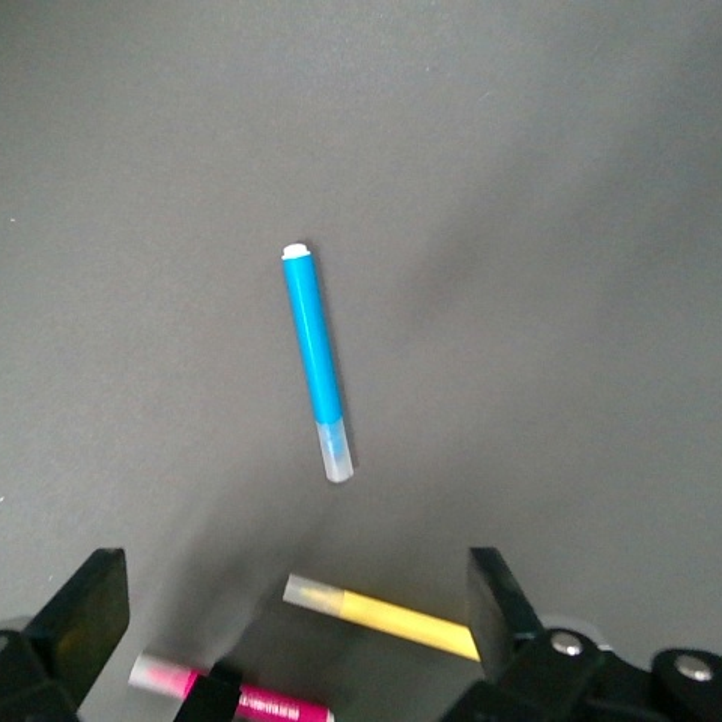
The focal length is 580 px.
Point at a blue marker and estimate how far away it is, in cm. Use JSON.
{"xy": [298, 263], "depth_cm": 30.5}
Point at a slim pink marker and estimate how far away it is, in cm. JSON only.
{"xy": [172, 685], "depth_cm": 35.9}
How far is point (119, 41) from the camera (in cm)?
29.6
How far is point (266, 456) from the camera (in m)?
0.340
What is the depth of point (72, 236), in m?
0.317
